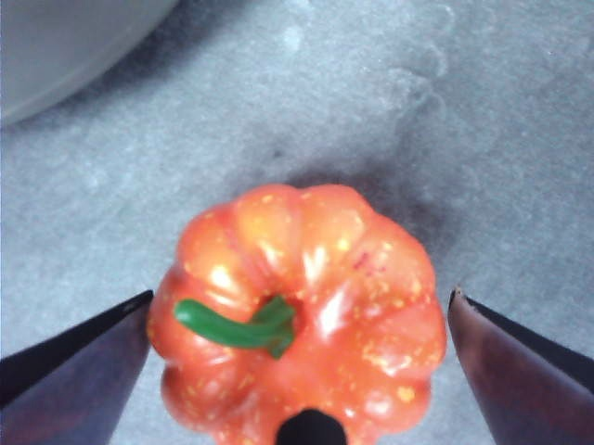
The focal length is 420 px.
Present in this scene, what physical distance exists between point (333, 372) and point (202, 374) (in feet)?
0.09

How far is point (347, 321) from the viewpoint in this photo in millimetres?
94

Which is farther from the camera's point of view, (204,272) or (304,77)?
(304,77)

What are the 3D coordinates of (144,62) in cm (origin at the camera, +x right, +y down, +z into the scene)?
(-5.9, -5.9, 15.5)

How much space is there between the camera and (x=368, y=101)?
0.15m

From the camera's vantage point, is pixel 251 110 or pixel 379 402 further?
pixel 251 110

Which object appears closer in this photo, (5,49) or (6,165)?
(5,49)

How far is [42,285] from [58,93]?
7.5 cm

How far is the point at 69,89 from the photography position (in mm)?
125

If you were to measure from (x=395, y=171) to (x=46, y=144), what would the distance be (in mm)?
130

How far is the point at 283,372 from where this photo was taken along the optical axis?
91 mm

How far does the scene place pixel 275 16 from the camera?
15.4 centimetres

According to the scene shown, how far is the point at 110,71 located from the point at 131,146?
28 millimetres

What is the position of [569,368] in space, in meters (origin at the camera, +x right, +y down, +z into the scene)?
(0.045, 0.025, 0.072)

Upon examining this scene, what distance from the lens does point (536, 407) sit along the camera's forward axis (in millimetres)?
55

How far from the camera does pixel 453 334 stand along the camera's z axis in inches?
4.62

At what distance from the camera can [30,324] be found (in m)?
0.16

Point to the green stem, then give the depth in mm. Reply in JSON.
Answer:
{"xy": [236, 326], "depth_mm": 85}
